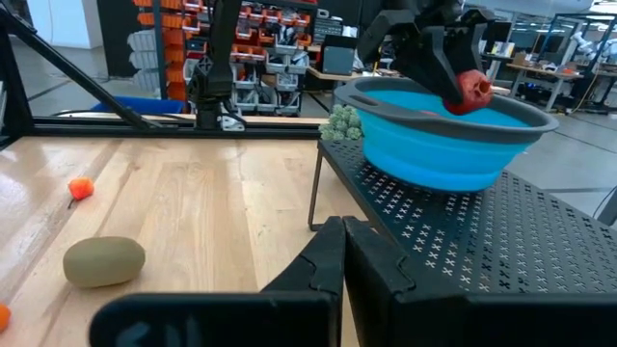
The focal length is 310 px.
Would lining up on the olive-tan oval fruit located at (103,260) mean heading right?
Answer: no
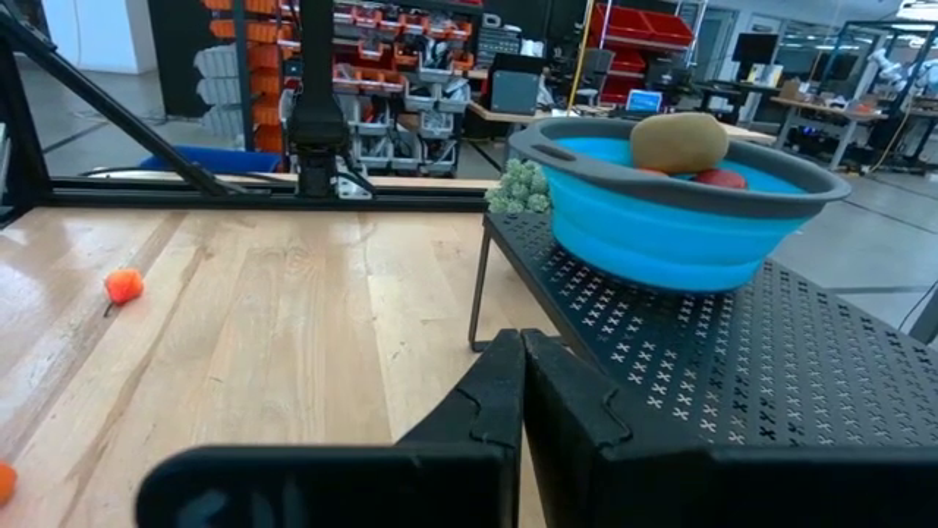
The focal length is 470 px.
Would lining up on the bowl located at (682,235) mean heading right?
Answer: yes
